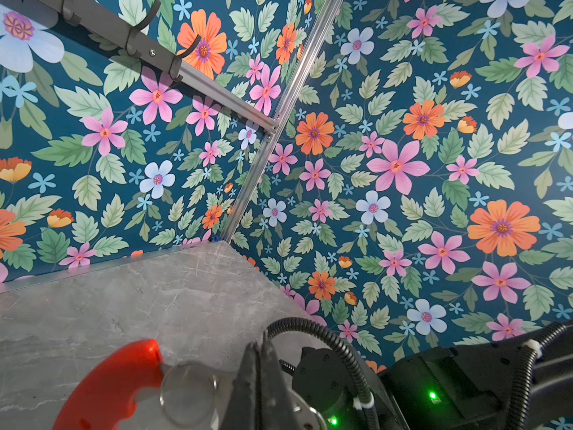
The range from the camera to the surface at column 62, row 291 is 14.7 in.
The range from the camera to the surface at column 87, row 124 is 14.0 in.
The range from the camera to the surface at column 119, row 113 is 15.3 in.
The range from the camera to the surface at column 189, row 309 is 19.4 in.
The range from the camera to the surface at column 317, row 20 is 28.0 in.
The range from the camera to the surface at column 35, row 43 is 10.6 in.
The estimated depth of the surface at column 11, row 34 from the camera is 9.8 in.
